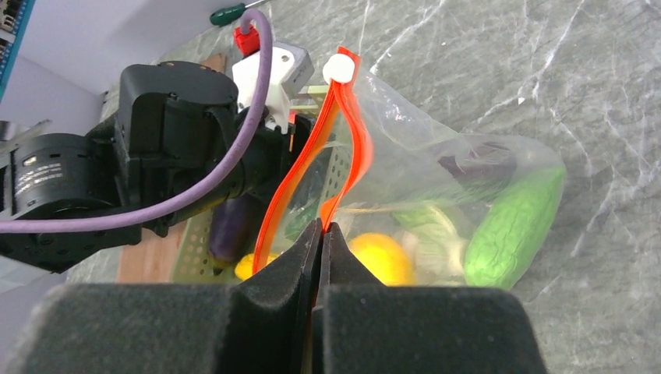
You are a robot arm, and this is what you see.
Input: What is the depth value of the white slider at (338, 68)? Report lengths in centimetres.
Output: Depth: 16.7 centimetres.
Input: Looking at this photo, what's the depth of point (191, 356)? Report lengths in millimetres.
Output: About 29 millimetres.
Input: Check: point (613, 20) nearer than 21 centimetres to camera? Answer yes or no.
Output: no
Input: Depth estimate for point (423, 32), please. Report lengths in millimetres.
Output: I'd say 476 millimetres.
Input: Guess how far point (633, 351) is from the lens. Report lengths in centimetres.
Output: Around 28.4 centimetres.
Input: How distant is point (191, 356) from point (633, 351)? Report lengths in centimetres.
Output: roughly 38.7 centimetres
